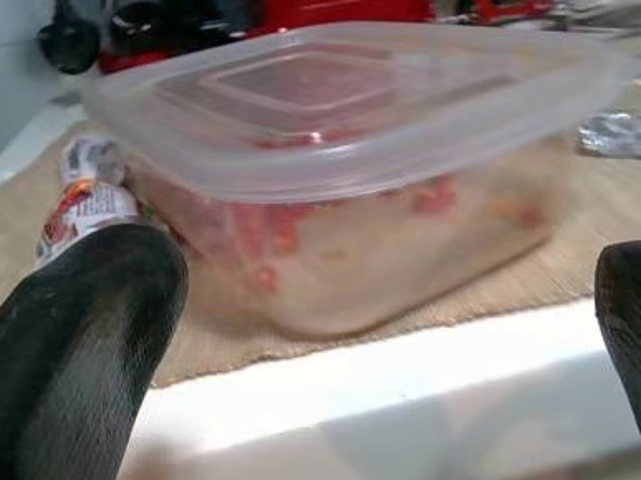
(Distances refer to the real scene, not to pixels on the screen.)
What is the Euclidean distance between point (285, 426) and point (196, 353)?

~3.7 cm.

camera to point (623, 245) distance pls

~9.7 cm.

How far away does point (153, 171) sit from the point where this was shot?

~17.0 cm.

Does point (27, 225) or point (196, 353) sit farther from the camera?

Point (27, 225).

